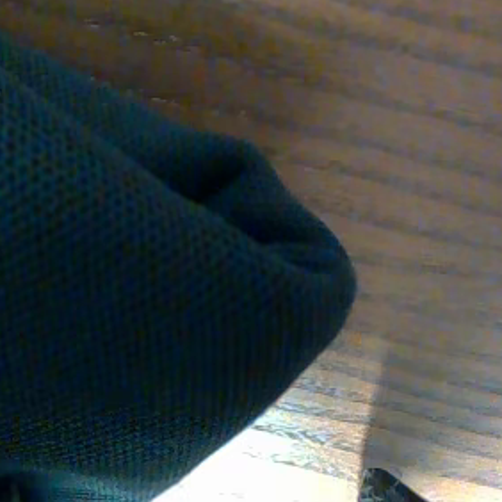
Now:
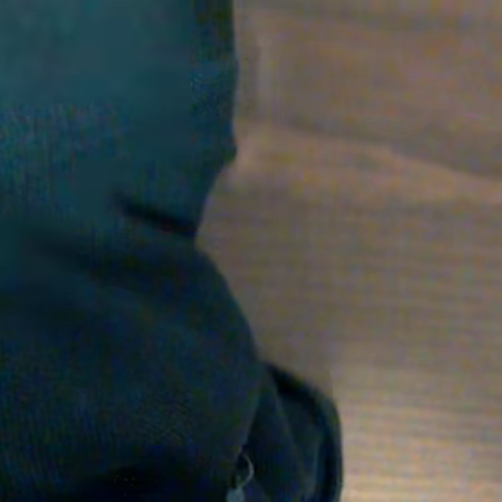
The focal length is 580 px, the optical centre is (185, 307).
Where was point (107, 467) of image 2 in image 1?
moved
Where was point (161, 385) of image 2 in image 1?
moved
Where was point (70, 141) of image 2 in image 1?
out of view
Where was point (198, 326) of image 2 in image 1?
moved
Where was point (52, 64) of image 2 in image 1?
out of view
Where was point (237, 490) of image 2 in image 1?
on the gripper
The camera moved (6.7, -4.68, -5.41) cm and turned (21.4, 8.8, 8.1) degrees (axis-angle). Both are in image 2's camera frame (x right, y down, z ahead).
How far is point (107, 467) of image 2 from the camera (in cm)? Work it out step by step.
Same point in image 1: it moved, so can't triangulate
Depth by eye ≈ 9.5 cm
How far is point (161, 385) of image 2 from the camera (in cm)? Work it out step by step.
Same point in image 1: it moved, so can't triangulate
Depth by eye ≈ 10.0 cm
